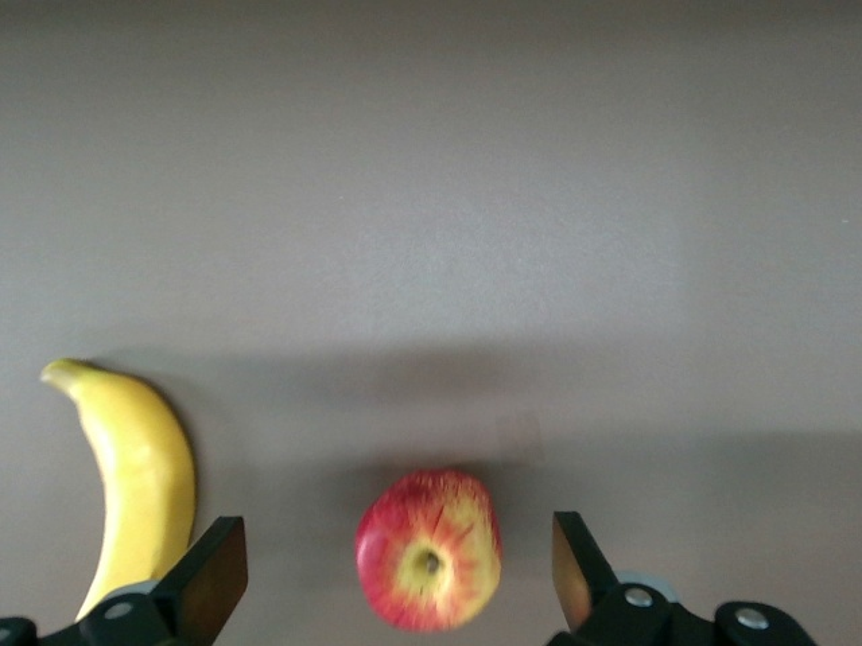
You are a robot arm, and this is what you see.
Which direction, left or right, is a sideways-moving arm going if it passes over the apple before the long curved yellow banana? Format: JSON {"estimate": "left"}
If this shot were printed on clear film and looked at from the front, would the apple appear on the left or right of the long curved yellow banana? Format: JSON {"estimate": "right"}
